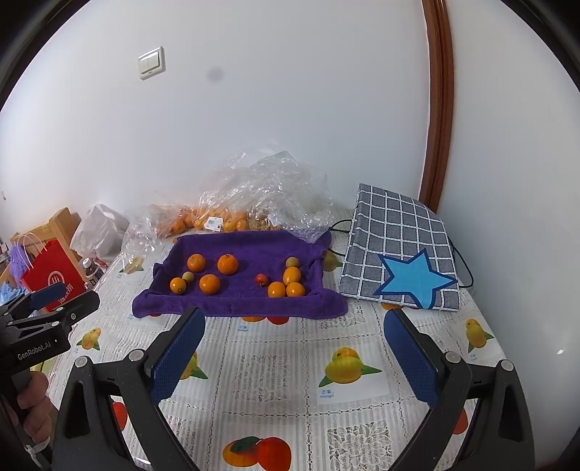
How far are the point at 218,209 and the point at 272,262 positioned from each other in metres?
0.255

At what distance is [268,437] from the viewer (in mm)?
198

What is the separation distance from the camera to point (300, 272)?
410 millimetres

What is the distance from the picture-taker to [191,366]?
0.279 metres

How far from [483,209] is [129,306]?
2.724 feet

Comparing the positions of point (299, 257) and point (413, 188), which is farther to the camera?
point (413, 188)

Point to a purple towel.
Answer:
(239, 304)

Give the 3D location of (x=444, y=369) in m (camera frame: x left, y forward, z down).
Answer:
(-0.055, 0.058, 0.045)

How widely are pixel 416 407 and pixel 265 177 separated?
1.928 ft

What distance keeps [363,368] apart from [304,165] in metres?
0.517

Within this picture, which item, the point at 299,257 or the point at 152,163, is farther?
the point at 152,163

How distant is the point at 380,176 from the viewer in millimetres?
615

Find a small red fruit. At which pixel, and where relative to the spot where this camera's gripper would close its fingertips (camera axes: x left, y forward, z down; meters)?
(261, 279), offset (0.061, 0.279, 0.023)

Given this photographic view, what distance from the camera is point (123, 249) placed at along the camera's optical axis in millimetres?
470

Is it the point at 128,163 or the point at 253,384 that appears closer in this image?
the point at 253,384

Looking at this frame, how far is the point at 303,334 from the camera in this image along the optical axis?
32.9 cm

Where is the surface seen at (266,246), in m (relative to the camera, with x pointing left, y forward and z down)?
(0.064, 0.515, -0.001)

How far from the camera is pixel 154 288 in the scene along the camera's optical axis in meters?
0.374

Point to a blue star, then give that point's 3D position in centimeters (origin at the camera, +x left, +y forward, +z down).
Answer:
(414, 280), at (-22.5, 37.1, 6.3)

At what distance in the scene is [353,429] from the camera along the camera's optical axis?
200 mm
